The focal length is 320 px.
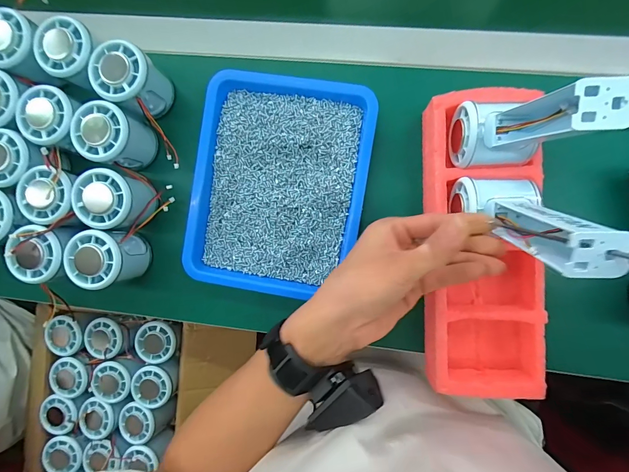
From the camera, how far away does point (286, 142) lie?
0.326 metres

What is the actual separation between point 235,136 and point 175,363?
1.091ft

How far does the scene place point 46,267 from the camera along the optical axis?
1.012 feet

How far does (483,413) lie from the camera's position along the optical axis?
324 millimetres

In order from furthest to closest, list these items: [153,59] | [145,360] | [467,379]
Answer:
[145,360]
[153,59]
[467,379]

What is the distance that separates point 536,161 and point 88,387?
0.610 m

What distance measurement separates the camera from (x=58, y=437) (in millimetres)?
451

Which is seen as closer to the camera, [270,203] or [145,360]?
[270,203]

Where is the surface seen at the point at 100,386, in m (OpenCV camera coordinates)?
(-0.297, 0.209, 0.441)

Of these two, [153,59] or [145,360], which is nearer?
[153,59]

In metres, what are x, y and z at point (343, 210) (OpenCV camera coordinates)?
(0.030, -0.026, 0.322)

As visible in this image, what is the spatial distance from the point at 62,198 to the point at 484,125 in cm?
38.8

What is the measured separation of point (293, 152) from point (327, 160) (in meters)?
0.036

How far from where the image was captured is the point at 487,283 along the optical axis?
0.310 m

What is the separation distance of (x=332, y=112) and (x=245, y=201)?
12.8cm

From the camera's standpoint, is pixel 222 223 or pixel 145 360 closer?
pixel 222 223

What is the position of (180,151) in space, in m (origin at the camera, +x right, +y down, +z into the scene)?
(-0.156, -0.099, 0.368)

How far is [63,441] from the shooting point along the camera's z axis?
450 mm

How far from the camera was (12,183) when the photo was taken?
0.310m

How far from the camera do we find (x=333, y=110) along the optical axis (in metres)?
0.323

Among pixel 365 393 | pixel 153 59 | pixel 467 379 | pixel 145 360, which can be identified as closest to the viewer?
pixel 365 393

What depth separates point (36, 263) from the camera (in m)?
0.312

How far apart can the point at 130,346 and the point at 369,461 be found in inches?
14.57
